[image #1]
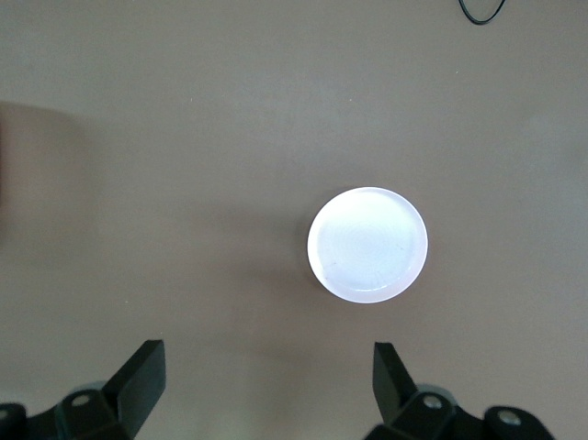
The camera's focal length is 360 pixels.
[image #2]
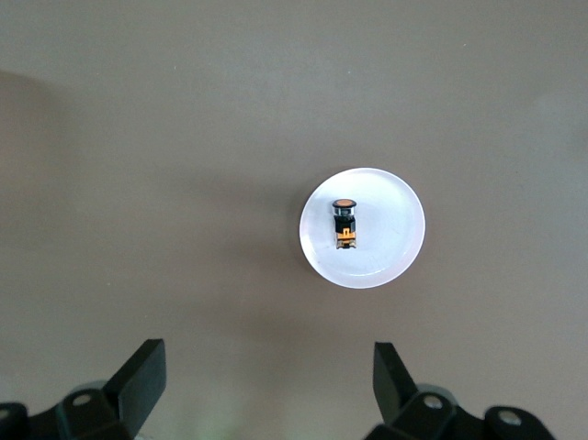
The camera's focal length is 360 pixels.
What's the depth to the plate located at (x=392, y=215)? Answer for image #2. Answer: 0.533 m
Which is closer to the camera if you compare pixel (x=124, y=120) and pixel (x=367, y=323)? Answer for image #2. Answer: pixel (x=124, y=120)
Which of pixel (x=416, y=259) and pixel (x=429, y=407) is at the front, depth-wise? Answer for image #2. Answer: pixel (x=429, y=407)
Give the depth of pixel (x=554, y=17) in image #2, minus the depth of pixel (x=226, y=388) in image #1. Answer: -0.150 m
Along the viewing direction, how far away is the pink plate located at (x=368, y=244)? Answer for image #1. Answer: 0.563 m
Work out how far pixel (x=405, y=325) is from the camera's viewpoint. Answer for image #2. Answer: 0.582 m
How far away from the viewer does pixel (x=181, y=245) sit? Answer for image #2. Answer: 0.549 m
